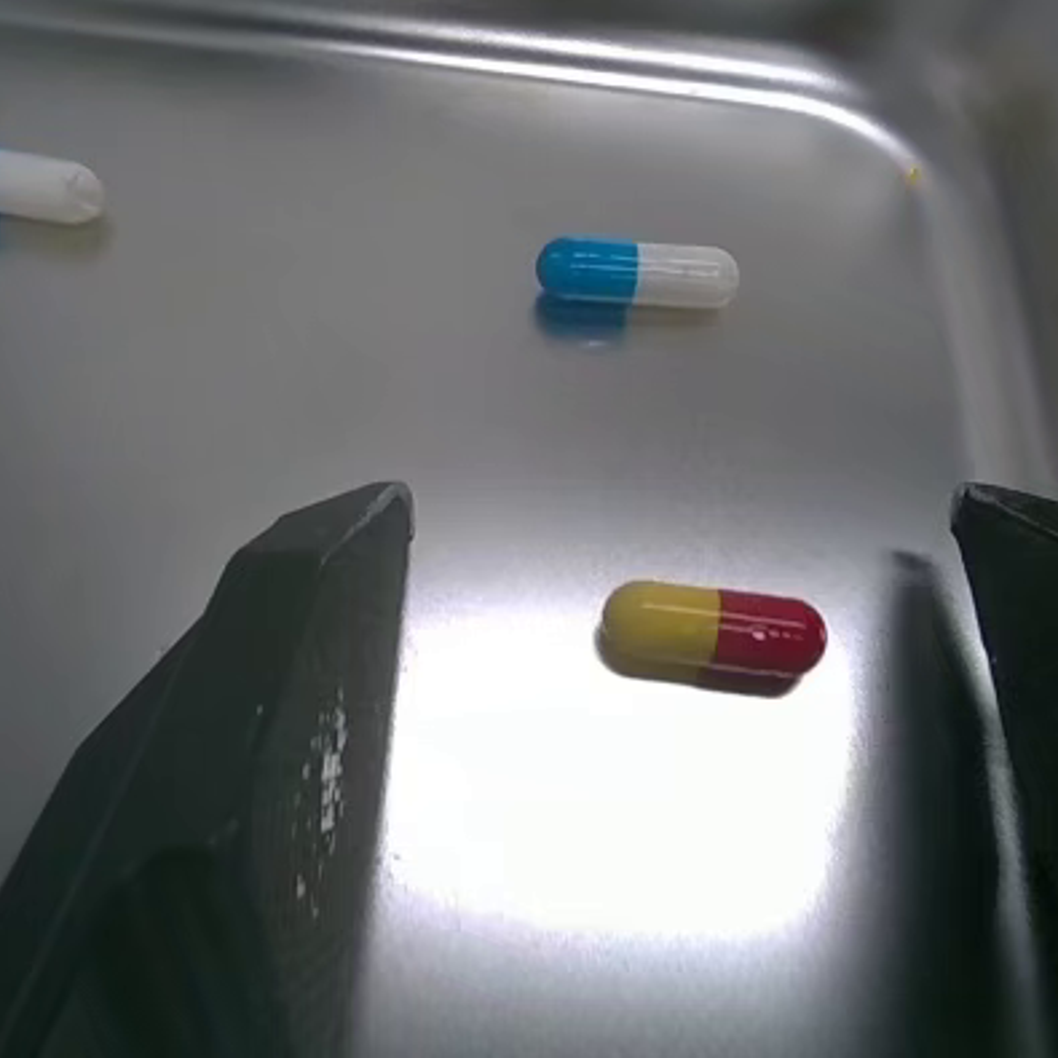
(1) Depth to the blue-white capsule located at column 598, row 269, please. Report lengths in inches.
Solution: 4.7 inches.
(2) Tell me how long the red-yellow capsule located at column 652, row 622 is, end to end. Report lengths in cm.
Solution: 2.1 centimetres.
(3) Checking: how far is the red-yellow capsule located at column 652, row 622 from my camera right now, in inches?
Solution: 3.8 inches.
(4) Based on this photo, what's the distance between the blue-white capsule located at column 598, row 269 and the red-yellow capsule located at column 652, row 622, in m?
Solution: 0.042 metres.
